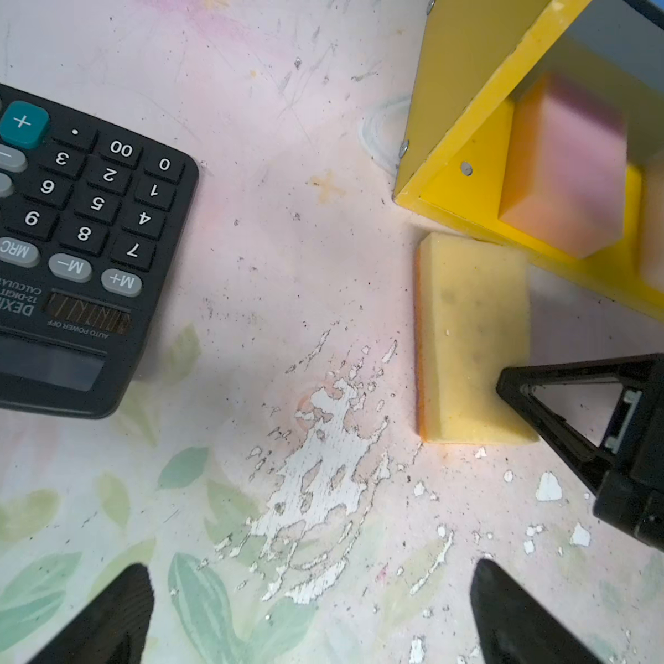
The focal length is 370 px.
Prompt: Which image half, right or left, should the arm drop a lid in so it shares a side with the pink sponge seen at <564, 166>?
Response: right

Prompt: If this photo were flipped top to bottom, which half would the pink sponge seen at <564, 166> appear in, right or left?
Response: right

